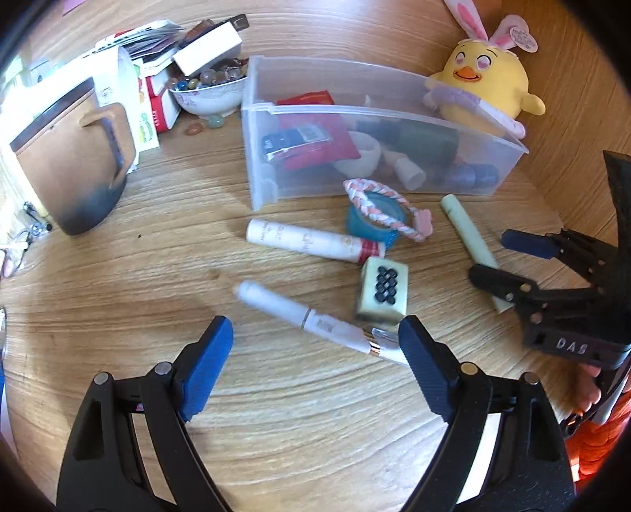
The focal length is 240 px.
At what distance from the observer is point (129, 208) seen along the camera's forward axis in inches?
6.22

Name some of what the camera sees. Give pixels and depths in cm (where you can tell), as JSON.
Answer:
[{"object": "braided bracelet", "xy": [394, 213]}, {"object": "red cap", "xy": [371, 251], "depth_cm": 13.8}, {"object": "yellow chick plush", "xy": [485, 91], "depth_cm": 20.6}, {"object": "white pen", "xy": [300, 315], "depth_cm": 11.9}, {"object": "teal tape roll", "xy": [375, 221]}, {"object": "brown mug", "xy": [75, 158]}]

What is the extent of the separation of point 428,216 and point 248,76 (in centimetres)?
16.4

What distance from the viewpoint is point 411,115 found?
0.122 meters

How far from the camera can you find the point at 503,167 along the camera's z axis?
173mm

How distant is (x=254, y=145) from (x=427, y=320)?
0.143 meters

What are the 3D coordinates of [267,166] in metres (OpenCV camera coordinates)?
(-0.029, -0.054, 0.139)

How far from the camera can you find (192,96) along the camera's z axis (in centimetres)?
18.9

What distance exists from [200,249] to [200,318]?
0.154 feet

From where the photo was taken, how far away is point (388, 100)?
0.254 meters

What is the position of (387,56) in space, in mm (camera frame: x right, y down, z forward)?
(113, -312, 273)

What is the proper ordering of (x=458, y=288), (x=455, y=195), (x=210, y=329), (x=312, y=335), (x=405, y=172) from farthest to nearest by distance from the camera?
(x=455, y=195) → (x=405, y=172) → (x=458, y=288) → (x=312, y=335) → (x=210, y=329)

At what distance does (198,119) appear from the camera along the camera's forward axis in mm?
238

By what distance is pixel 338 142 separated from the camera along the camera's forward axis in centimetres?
13.5

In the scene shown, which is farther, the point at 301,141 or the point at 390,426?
the point at 301,141

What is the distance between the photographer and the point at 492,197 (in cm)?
21.5

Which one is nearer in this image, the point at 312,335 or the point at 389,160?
the point at 312,335

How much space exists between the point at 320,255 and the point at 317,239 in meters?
0.011
